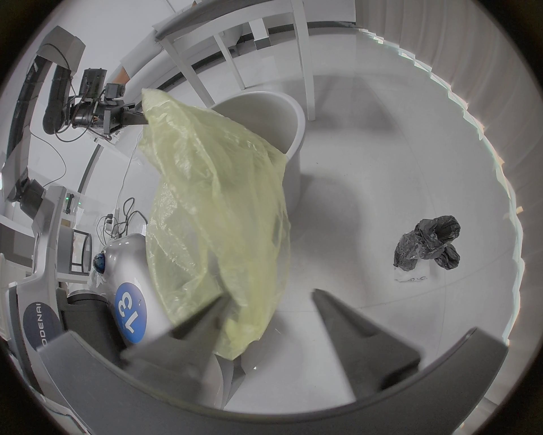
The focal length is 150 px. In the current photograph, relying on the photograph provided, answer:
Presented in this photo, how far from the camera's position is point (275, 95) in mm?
198

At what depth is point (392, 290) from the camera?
0.271 m

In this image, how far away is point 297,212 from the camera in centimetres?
38.7

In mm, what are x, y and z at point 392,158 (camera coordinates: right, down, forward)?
(367, -181, 348)

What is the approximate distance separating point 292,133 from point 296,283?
0.324 metres

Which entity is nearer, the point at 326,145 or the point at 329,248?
the point at 329,248

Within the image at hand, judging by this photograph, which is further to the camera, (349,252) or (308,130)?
(308,130)

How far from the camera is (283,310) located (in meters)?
0.328

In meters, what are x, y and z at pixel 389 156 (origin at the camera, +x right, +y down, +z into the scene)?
(0.361, -0.188, 0.352)

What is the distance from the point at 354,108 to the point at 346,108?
31 mm

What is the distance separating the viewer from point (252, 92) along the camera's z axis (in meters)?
0.212

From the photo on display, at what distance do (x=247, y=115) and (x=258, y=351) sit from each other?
568 millimetres

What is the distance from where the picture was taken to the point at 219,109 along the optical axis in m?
0.239

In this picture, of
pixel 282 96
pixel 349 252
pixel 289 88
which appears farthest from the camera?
pixel 289 88

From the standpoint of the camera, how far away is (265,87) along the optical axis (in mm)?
590

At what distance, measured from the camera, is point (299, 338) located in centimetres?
29.9

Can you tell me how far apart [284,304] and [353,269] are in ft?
0.617

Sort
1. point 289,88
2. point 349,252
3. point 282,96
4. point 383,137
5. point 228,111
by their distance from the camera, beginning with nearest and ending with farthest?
1. point 282,96
2. point 228,111
3. point 349,252
4. point 383,137
5. point 289,88

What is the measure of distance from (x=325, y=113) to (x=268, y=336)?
0.729 m

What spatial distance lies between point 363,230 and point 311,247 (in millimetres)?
139

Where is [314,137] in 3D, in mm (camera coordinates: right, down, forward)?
(141, -263, 433)

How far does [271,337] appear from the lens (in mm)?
315
